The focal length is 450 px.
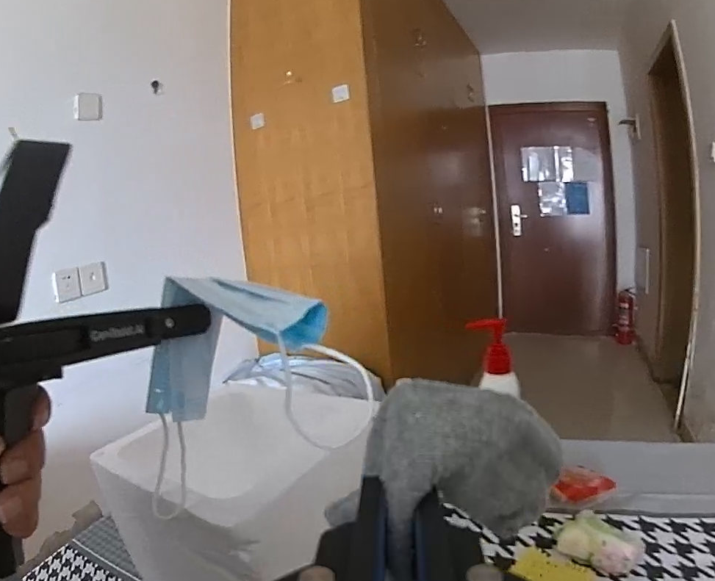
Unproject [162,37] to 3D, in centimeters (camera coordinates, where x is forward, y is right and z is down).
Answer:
(135.3, -71.7, -95.5)

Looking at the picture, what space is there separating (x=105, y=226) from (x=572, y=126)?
3511 mm

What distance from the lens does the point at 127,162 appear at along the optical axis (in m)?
1.280

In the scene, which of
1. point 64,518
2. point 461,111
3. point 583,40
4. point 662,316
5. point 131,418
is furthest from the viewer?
point 583,40

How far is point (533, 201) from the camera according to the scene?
3594 mm

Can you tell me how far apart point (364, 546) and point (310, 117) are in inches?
65.26

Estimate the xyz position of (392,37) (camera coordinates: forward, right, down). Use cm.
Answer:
(168.6, 11.8, -107.8)

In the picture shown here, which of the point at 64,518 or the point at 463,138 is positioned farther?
the point at 463,138

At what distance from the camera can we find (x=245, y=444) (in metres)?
0.406

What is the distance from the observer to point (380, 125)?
157.2 cm

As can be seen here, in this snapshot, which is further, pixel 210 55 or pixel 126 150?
pixel 210 55

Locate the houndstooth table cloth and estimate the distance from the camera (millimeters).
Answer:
(691, 536), 298 millimeters

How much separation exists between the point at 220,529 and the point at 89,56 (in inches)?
58.48

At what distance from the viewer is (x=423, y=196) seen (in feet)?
6.516

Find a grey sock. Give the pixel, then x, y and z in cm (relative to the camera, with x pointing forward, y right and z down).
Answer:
[463,441], at (11.7, 2.9, 4.1)

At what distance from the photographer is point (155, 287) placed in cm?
138.4

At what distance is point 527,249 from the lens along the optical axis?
367.8 centimetres

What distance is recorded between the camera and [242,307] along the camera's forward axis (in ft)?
0.793

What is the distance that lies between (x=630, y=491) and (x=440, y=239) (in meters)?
1.883
